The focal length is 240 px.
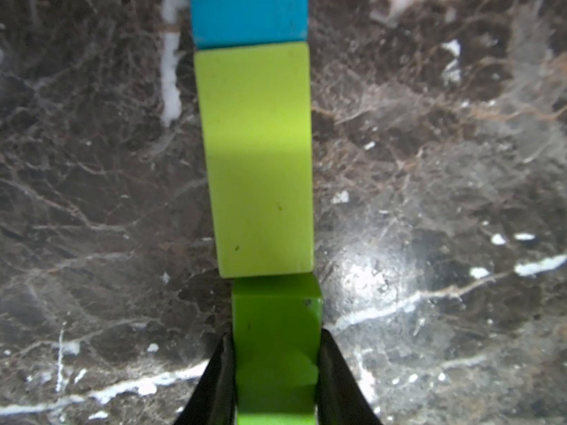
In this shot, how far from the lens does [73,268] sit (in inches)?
3.42

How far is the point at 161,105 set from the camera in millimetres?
74

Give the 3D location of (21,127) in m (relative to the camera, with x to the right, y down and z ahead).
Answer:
(-0.088, -0.027, 0.074)

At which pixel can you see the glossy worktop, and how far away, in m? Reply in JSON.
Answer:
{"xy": [360, 280], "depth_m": 0.093}

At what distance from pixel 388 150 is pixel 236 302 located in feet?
0.23

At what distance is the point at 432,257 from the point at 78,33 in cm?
13.8

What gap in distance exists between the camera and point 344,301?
3.75 inches

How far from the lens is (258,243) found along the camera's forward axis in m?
0.07

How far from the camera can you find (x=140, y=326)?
9.4 centimetres

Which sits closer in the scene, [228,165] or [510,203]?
[228,165]

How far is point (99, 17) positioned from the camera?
0.222 ft

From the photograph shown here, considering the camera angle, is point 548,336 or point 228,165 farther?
point 548,336

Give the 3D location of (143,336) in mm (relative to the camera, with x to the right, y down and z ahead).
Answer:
(-57, 47, 96)

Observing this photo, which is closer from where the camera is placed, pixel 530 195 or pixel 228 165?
pixel 228 165

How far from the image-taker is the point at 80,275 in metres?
0.09

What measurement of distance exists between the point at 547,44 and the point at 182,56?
11.2cm

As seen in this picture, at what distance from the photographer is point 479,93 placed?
7.9 cm

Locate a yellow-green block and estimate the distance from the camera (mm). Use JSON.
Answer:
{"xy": [256, 158], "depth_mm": 66}

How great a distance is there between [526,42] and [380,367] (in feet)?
0.38
